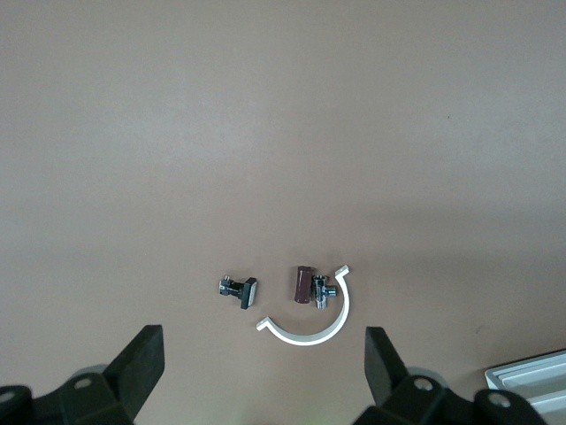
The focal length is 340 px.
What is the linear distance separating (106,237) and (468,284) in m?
0.671

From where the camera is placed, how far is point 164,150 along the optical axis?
2.004ft

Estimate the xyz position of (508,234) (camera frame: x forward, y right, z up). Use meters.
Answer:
(0.595, 0.390, -0.031)

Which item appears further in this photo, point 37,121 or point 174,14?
point 37,121

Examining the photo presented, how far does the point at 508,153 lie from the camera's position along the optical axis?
22.64 inches

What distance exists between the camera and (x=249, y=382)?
2.189ft

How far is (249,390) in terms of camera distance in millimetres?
670

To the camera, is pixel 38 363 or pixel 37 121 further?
pixel 38 363

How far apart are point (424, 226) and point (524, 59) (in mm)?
312

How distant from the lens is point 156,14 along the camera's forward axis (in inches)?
22.69

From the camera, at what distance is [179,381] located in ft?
2.218

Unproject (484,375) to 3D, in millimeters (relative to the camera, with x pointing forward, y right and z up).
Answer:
(636, 371, -298)

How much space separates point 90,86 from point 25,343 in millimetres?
524

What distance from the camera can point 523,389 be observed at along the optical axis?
588 millimetres

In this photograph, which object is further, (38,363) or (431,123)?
(38,363)

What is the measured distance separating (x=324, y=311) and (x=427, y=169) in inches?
12.32

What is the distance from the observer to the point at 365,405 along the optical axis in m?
0.659

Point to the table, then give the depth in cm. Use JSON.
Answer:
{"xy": [262, 367], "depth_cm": 66.1}
